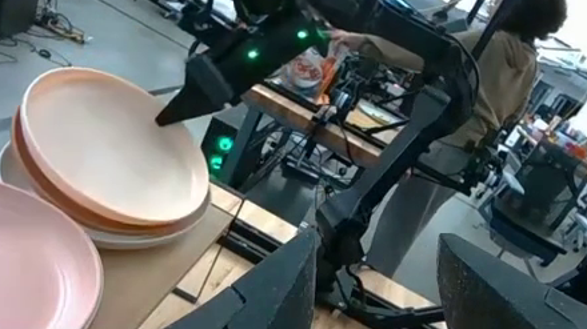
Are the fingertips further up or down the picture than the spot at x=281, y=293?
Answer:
up
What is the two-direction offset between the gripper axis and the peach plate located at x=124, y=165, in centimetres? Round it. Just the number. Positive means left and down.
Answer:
(25, 9)
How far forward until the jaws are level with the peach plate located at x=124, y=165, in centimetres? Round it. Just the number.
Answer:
35
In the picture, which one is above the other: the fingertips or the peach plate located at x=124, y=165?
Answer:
the peach plate located at x=124, y=165
